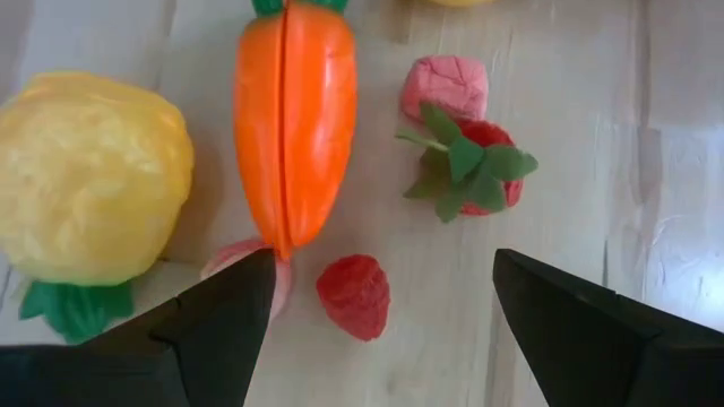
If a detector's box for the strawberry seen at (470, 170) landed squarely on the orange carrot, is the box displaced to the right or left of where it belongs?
left
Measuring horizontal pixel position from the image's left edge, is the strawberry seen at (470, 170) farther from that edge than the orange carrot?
yes
